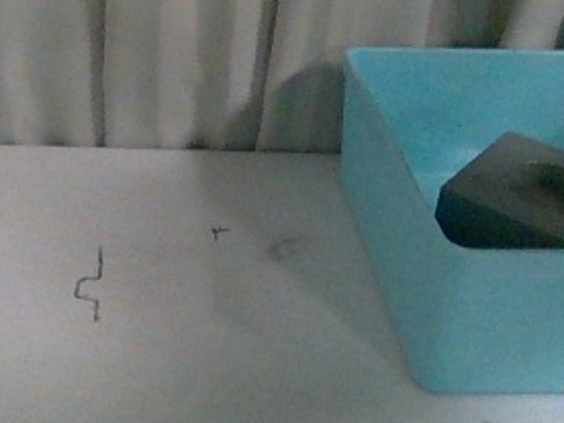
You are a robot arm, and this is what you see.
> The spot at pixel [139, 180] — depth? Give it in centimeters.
60 centimeters
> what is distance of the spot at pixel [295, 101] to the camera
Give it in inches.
25 inches
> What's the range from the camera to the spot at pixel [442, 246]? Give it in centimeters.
41 centimeters
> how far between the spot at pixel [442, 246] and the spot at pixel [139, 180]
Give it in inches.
10 inches
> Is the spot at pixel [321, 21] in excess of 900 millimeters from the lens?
no
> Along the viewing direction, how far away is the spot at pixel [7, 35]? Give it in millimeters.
564 millimeters
